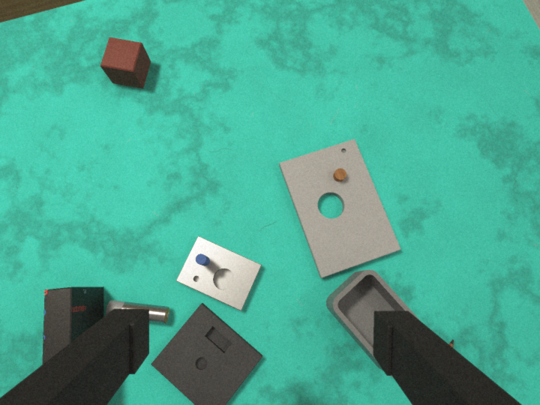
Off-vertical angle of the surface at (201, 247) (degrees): 90 degrees
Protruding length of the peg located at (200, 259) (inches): 1 inch
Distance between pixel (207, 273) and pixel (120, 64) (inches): 8 inches
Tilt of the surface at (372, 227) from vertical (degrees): 90 degrees
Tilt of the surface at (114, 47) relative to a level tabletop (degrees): 0 degrees
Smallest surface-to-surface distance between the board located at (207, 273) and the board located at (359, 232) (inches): 2 inches
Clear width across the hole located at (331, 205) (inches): 1 inch
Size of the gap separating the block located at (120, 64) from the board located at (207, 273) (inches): 6 inches
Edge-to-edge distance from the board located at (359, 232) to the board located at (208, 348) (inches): 3 inches
